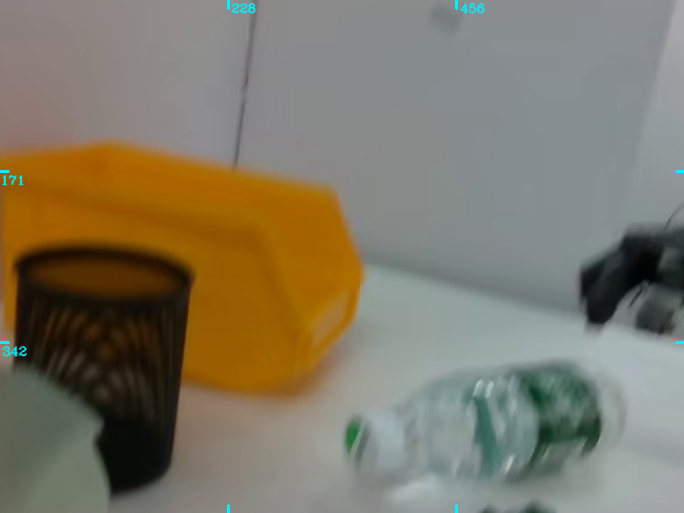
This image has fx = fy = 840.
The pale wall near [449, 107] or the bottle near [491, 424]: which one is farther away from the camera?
The pale wall.
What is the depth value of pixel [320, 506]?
42.1 cm.
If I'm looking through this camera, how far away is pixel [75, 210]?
51.9 cm.
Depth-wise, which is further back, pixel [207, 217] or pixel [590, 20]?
Pixel [590, 20].
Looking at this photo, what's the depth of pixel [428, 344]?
67.6 cm.
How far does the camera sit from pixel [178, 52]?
77.8 cm.
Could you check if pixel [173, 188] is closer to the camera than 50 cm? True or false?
False.
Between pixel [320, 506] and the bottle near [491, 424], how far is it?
9.9 cm.
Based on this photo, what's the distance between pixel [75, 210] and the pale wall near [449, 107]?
45.3 cm.
